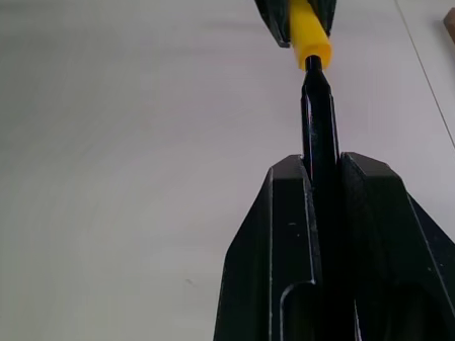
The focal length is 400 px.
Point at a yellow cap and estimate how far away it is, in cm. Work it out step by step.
Position in the image: (308, 37)
Opposite edges: (291, 37), (323, 27)
Size in pixels = sqrt((323 - 291)**2 + (37 - 27)**2) = 34 px
Physical size ~ 1.1 cm
Depth = focal length * physical size / size in pixels = 400 * 1.1 / 34 = 12.9 cm
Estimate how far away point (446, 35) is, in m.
0.39
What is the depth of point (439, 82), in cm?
34.5
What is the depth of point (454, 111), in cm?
32.7
